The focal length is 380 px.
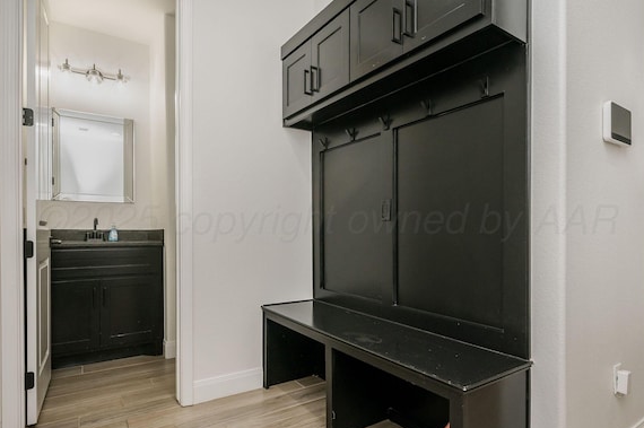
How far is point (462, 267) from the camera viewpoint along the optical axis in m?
1.69

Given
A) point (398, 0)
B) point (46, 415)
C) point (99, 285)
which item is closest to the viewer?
point (398, 0)

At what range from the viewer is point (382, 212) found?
85.6 inches

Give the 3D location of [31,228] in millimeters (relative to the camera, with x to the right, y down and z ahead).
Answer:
(-1561, 80, 2062)

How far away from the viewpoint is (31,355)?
2.05 meters

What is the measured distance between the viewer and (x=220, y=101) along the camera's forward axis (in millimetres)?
2491

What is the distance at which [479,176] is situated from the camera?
1.64 m

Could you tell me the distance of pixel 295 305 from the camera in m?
2.59

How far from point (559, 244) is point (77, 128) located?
4.01 meters

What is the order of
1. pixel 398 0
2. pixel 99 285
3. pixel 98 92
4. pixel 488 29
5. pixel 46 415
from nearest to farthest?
pixel 488 29, pixel 398 0, pixel 46 415, pixel 99 285, pixel 98 92

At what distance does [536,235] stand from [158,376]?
265 centimetres

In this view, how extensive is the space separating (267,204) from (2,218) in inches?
55.6

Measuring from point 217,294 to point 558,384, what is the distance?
1877 millimetres

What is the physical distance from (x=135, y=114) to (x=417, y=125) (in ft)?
10.2

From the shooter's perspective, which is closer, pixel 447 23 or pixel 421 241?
pixel 447 23

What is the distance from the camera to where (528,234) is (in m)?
1.43

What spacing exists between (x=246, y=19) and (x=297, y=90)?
24.3 inches

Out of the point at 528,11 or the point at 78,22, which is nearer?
the point at 528,11

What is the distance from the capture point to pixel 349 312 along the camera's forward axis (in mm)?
2347

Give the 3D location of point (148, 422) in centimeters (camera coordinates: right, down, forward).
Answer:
(-95, 115, 207)

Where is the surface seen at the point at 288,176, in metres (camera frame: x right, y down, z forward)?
(-0.24, -0.27, 2.74)

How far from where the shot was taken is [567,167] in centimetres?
138

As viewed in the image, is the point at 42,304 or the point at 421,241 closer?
the point at 421,241
